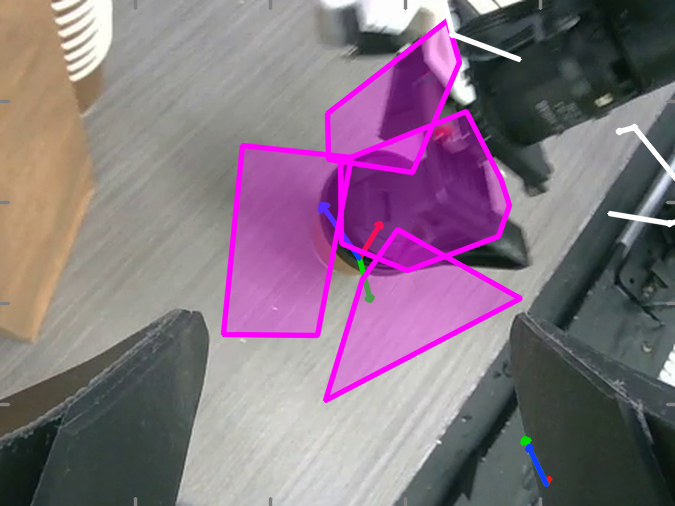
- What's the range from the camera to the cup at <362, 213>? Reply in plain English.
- Close to 39.7 cm.
